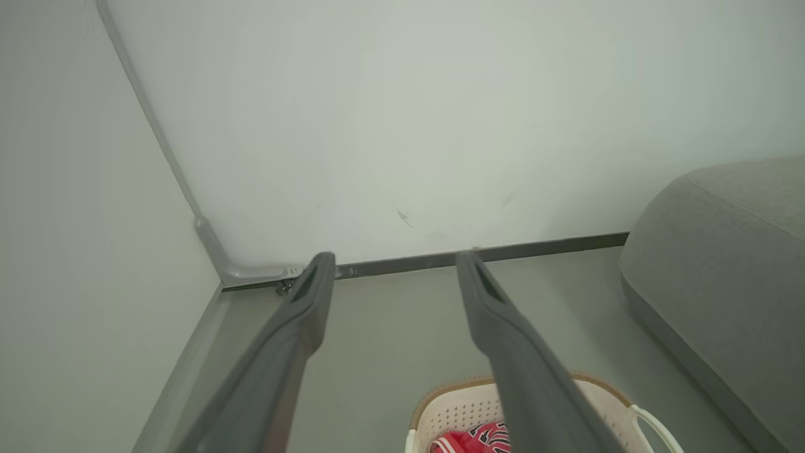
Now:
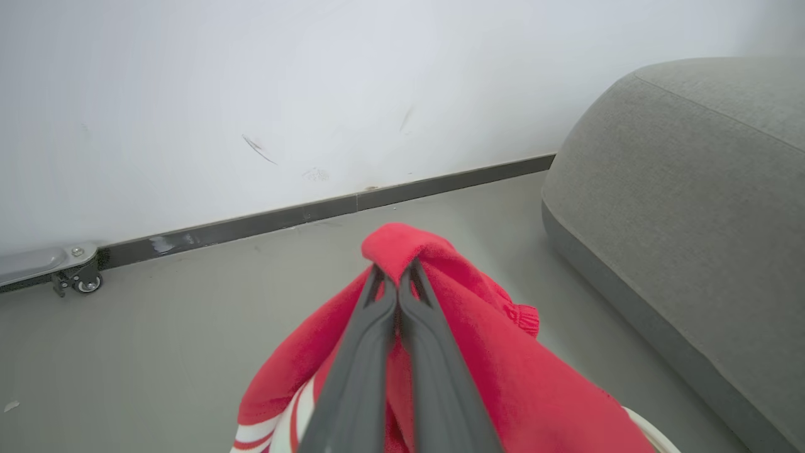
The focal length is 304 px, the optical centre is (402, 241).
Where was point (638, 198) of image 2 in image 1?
[685, 269]
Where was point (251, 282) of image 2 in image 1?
[388, 304]
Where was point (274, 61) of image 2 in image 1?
[423, 166]
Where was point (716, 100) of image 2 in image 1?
[740, 200]
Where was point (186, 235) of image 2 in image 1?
[350, 268]
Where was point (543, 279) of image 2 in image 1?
[620, 335]
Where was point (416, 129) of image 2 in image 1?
[514, 207]
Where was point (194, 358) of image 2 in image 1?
[352, 345]
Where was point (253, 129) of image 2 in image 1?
[403, 205]
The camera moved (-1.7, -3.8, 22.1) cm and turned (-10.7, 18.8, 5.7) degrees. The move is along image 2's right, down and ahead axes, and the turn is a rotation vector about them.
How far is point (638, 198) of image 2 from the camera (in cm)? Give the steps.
Match in image 1: (685, 269)
Lens distortion: too large to triangulate
Estimated depth ≈ 37.9 cm
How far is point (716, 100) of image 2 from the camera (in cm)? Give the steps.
Match in image 1: (740, 200)
Lens distortion: too large to triangulate
Estimated depth ≈ 31.1 cm
